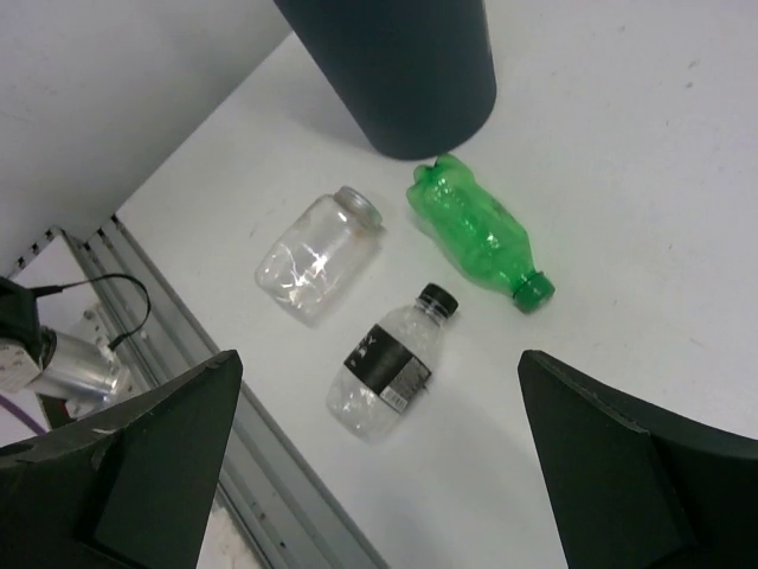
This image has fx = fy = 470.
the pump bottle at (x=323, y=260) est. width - No pump bottle in view.
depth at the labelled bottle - 35.1 centimetres.
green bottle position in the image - (x=476, y=231)
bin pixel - (x=403, y=71)
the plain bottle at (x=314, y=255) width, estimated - 8.2 centimetres.
